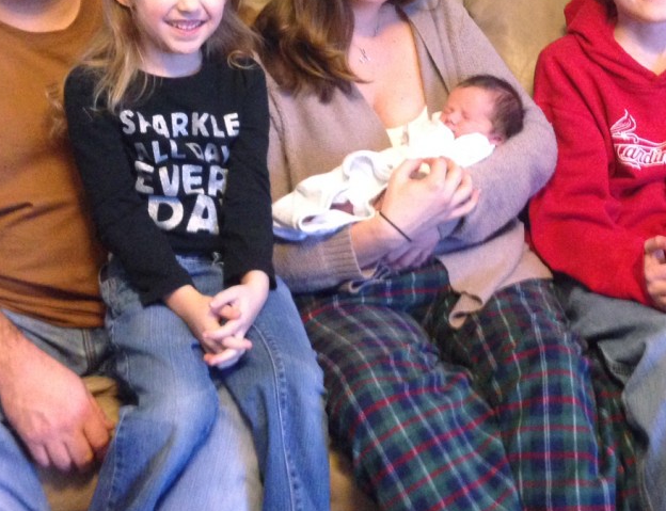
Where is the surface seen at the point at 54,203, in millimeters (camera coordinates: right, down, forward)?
(-439, -83, 1557)

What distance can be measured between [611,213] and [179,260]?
2.51 feet

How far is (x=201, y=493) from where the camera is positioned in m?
1.30

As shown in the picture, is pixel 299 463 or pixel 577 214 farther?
pixel 577 214

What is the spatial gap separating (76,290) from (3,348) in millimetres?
201

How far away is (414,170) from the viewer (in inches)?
62.1

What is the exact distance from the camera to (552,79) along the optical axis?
1.80m

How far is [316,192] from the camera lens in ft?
5.10

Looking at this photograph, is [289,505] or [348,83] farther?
[348,83]

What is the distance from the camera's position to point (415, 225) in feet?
4.96

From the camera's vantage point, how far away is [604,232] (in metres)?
1.65

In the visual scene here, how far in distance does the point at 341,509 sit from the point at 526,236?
648mm

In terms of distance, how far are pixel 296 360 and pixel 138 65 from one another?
494mm

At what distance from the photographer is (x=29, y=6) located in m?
1.58

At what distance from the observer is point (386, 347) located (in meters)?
1.46

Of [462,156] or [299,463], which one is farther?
[462,156]

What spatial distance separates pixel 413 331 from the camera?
1.56 m

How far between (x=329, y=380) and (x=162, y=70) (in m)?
0.53

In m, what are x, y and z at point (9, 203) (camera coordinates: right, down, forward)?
(-0.50, -0.08, 1.53)

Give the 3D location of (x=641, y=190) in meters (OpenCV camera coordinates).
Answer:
(0.56, -0.12, 1.75)

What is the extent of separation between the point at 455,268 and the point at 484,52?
45 centimetres
